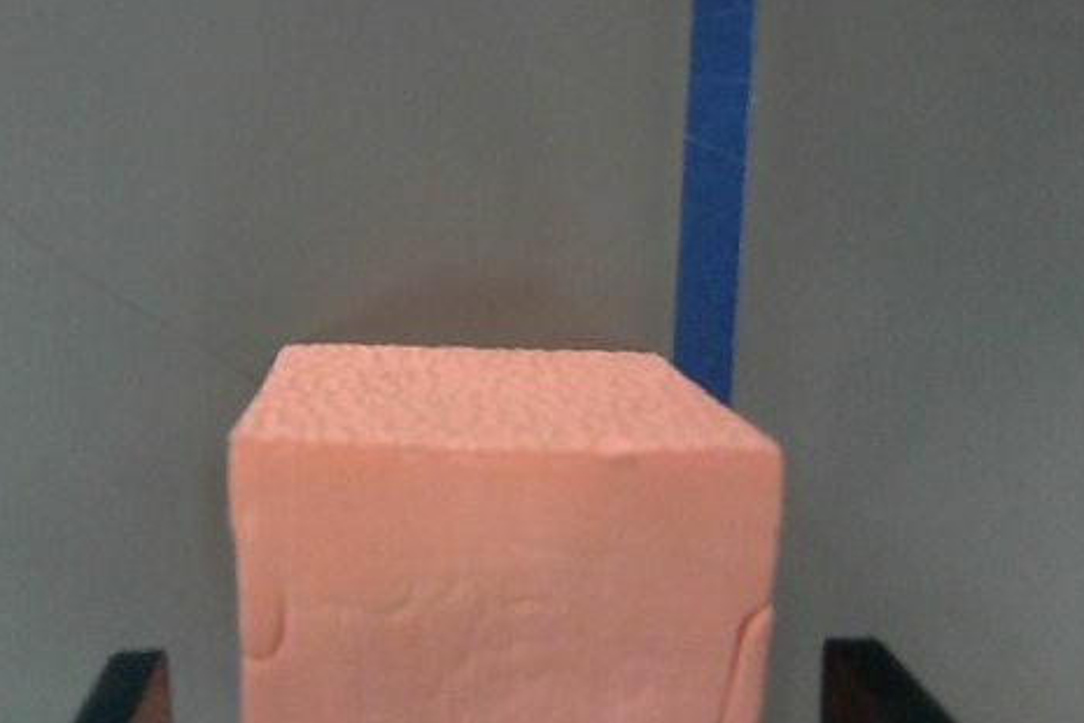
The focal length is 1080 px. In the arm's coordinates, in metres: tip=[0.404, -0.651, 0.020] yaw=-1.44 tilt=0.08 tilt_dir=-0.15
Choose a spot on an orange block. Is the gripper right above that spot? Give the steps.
Orange block: pixel (509, 605)
Going straight down, the gripper lands at: (488, 671)
Gap right in the image ≈ -0.001 m
Gap up in the image ≈ 0.024 m
Image right, in the arm's axes = (cos(yaw), sin(yaw)) = (cos(-1.44), sin(-1.44)) = (0.130, -0.991)
Image up, in the arm's axes = (-sin(yaw), cos(yaw)) = (0.991, 0.130)
Move = gap right × image right + gap up × image up = -0.001 × (0.130, -0.991) + 0.024 × (0.991, 0.130) = (0.024, 0.004) m
Target = tip + move = (0.404, -0.651) + (0.024, 0.004) = (0.428, -0.647) m
Length of the move = √(0.024² + 0.004²) = 0.024 m
Lined up (within 0.02 m)? 0.024 ≥ 0.02, so no
